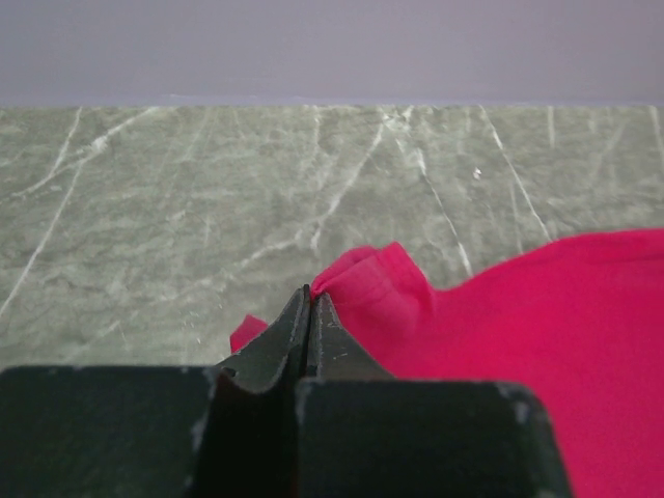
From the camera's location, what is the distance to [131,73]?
14.42 inches

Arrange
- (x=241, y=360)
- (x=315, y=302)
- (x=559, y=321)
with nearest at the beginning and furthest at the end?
1. (x=241, y=360)
2. (x=315, y=302)
3. (x=559, y=321)

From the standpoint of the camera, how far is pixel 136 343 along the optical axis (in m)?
0.312

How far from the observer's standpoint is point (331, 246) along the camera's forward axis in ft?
1.209

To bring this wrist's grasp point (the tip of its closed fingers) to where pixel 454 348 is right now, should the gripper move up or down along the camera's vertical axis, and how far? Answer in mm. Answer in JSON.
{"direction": "down", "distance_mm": 61}

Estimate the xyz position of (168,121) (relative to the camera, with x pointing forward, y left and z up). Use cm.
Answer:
(39.0, 15.6, 12.5)

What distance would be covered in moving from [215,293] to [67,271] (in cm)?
11.8

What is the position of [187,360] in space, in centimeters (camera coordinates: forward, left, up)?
(31.4, 11.1, -8.4)

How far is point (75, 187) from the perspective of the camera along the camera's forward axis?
351 mm

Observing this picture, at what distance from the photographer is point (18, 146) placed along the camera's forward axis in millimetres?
356

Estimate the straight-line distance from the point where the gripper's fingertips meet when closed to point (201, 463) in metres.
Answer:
0.114

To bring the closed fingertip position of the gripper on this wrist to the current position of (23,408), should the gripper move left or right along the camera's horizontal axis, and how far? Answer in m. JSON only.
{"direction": "left", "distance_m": 0.018}

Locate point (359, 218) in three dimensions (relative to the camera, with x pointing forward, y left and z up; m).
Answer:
(0.383, -0.027, 0.031)

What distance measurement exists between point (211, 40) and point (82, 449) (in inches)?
15.15

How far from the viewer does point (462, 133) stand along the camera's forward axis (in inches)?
17.42

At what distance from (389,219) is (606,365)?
9.13 inches

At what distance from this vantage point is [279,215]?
0.372 m

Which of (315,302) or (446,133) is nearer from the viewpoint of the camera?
(315,302)

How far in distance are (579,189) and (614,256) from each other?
3.40 inches

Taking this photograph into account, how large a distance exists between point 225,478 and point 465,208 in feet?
1.307

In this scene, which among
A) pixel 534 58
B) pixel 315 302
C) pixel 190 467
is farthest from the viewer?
pixel 534 58

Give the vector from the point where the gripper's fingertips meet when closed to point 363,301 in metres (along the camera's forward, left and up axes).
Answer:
(0.179, -0.033, -0.022)

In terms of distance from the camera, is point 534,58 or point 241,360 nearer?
point 241,360

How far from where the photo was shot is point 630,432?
1.097 ft

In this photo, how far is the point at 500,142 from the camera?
0.447 m

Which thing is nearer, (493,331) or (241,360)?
(241,360)

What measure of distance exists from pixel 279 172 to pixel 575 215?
31.2 centimetres
